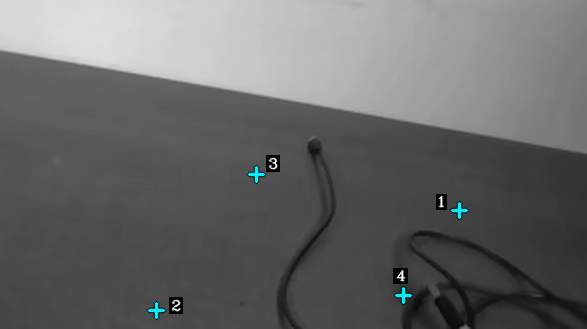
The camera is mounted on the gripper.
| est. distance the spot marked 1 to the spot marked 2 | 28 centimetres. |
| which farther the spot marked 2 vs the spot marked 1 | The spot marked 1. |
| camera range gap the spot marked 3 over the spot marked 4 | 9 centimetres. |
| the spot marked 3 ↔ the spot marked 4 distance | 16 centimetres. |
